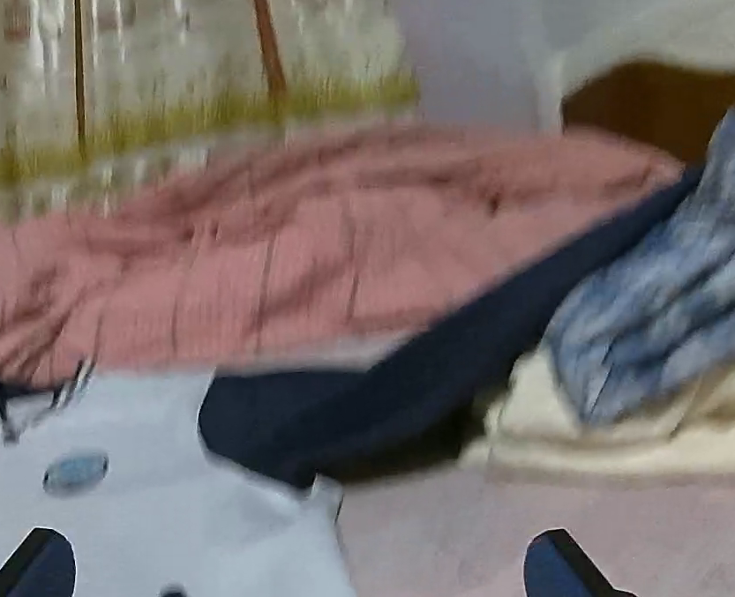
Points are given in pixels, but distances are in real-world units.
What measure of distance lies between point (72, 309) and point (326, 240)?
14.03 inches

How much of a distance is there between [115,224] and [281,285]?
0.396m

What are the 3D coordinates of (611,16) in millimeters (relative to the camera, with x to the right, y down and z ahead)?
(629, -728, 1142)

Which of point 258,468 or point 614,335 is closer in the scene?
point 614,335

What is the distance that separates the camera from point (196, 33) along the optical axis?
41.96 inches

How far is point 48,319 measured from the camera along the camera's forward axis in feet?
2.107

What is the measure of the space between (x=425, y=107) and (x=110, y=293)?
38.60 inches

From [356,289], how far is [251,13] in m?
0.889

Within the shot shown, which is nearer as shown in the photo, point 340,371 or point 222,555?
point 222,555

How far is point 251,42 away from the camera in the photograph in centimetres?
117.0

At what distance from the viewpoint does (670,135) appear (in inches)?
39.18

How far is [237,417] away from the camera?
43.0 cm

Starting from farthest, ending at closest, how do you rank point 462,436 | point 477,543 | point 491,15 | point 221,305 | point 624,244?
1. point 491,15
2. point 221,305
3. point 462,436
4. point 624,244
5. point 477,543

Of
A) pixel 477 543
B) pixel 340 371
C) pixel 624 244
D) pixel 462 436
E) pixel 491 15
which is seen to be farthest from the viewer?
pixel 491 15

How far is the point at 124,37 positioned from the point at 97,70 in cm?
10.1

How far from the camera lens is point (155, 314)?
0.629 m

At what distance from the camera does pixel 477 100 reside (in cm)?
139.8

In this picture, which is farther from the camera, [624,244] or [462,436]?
[462,436]

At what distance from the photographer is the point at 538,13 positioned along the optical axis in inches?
55.62

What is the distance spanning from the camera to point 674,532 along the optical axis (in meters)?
0.231

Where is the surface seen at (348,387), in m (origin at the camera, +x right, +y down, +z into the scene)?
(-0.012, 0.056, 0.340)

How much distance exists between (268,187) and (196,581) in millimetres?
691

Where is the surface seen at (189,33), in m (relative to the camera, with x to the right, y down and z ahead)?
(-0.371, -0.605, 1.060)
